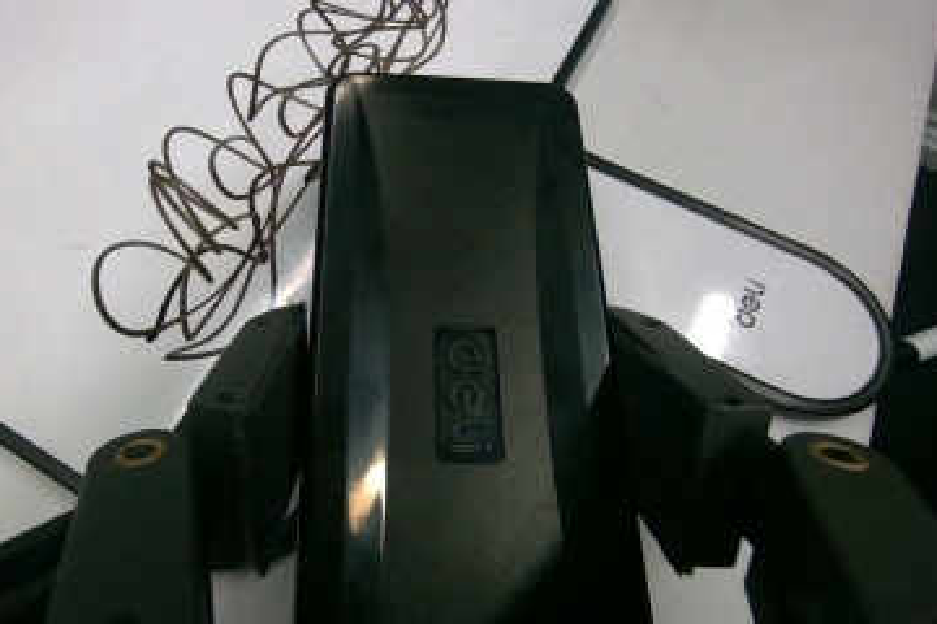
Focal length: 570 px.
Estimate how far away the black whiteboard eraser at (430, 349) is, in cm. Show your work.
Physical size ≈ 4.3 cm
Edge pixels: (313, 349), (607, 349)
Apparent size = 607 − 313 = 294 px
Depth = focal length × physical size / apparent size = 570 × 4.3 / 294 = 8.3 cm
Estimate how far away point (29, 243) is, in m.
0.130
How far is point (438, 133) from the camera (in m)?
0.092
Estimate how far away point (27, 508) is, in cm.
10.7
